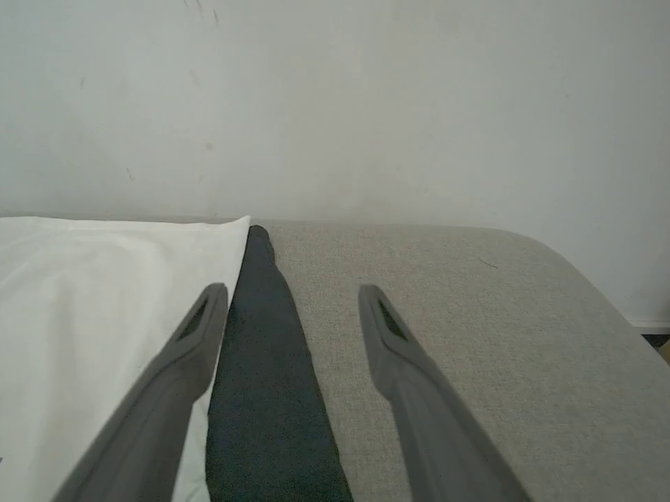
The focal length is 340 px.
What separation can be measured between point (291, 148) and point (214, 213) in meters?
0.160

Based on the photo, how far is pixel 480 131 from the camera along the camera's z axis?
18.75 inches

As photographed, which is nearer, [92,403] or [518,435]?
[92,403]

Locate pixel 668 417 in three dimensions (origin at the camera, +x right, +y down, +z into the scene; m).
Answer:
(0.230, 0.116, 0.254)

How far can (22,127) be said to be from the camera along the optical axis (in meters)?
0.415

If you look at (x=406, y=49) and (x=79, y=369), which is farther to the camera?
(x=406, y=49)

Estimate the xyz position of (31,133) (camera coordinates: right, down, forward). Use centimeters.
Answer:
(-41.9, -16.4, 42.1)

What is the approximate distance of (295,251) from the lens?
344 mm

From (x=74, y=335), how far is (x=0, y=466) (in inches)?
3.39

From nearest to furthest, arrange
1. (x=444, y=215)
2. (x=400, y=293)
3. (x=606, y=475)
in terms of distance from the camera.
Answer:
1. (x=606, y=475)
2. (x=400, y=293)
3. (x=444, y=215)

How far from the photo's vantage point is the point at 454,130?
0.473m

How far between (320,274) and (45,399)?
216 mm

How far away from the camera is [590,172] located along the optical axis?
1.731 feet

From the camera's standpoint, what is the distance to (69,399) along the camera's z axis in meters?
0.182

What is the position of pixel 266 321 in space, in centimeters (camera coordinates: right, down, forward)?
(-5.1, 5.2, 25.0)

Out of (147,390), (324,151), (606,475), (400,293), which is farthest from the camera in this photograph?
(324,151)

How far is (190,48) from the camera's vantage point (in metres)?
0.383

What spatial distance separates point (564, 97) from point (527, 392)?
1.279 feet

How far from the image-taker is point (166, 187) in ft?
1.604

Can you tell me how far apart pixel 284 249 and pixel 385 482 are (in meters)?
0.216

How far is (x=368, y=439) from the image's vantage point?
0.199 metres

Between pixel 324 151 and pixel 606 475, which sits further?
pixel 324 151

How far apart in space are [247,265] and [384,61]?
0.972 feet
